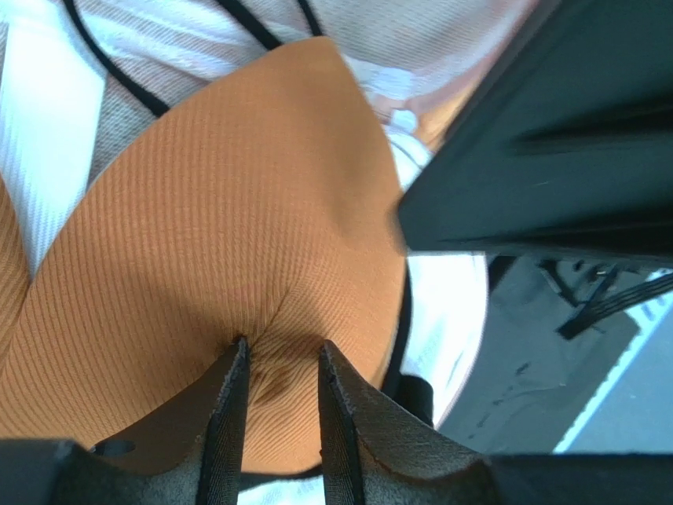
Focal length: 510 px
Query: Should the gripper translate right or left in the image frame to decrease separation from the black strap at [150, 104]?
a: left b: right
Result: a
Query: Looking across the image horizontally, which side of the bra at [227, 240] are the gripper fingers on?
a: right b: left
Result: a
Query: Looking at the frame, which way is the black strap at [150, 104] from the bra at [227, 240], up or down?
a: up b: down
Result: a
